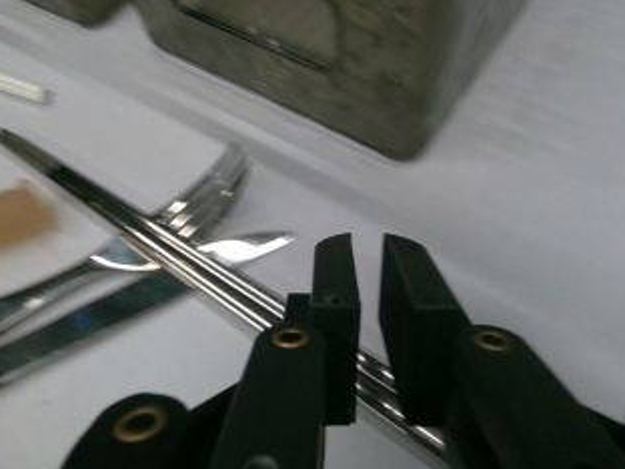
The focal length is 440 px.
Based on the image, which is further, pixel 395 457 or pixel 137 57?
pixel 137 57

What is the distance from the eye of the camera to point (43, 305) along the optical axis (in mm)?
154

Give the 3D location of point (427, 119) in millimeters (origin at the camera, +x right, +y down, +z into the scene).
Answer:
(42, -42, 159)

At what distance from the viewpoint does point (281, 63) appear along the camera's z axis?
0.552 feet

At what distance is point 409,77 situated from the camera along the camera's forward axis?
0.461 ft

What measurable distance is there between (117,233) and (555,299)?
15.8 cm

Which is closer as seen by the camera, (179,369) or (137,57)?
(179,369)

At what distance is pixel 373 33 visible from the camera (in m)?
0.13

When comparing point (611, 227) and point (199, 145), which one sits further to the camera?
point (199, 145)

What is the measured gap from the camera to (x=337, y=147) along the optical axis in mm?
180

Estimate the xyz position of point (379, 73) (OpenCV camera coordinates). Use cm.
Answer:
(2.2, -5.4, 14.5)

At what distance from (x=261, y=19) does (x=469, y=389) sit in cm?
14.4

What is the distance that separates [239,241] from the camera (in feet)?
0.54

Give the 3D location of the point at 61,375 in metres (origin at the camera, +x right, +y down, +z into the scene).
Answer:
(-0.083, 0.047, 0.145)

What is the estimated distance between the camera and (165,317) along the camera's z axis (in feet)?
0.50

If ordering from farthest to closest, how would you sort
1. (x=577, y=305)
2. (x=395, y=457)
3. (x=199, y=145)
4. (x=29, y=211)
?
(x=199, y=145) > (x=29, y=211) > (x=577, y=305) > (x=395, y=457)

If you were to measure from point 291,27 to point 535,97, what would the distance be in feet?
0.36

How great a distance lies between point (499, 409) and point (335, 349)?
2.7 centimetres

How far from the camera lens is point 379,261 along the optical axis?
156 millimetres

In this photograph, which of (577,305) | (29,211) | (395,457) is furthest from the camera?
(29,211)

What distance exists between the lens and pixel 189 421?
2.23 inches

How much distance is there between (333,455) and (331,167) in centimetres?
10.4

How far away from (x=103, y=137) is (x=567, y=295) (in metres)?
0.19
